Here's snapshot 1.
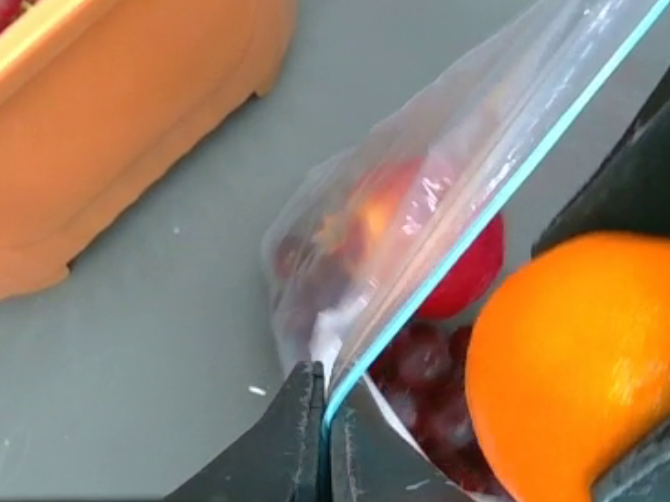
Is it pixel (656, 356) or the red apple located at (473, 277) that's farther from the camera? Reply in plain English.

The red apple located at (473, 277) is more distant.

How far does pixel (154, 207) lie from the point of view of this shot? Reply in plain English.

35.9 cm, roughly.

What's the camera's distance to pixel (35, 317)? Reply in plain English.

34.7 cm, roughly.

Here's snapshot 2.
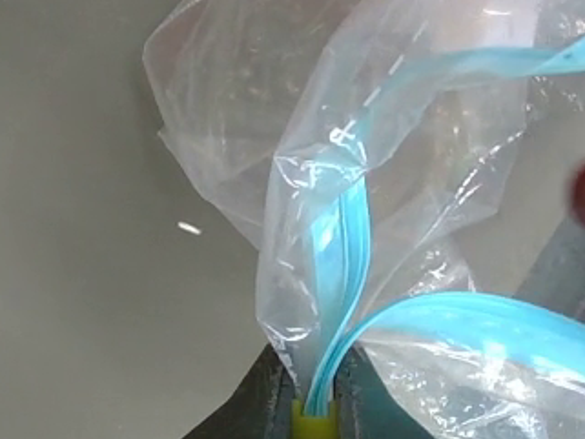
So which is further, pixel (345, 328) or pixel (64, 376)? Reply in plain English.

Pixel (64, 376) is further.

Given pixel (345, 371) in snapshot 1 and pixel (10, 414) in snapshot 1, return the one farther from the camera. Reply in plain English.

Pixel (10, 414) in snapshot 1, it's more distant.

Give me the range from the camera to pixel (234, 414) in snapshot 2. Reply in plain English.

Maybe 10.4 cm.

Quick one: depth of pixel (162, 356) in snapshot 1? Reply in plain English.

It's 33.9 cm away.

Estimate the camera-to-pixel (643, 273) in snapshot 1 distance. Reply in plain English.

Looks like 15.9 cm.

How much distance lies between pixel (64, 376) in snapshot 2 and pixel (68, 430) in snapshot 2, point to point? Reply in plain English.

Close to 1.9 cm.

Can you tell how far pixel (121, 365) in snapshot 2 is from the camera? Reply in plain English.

It's 23.9 cm away.

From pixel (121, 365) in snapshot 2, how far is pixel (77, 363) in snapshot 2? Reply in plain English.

About 1.4 cm apart.

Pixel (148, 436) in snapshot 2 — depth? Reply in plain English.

That's 24.3 cm.

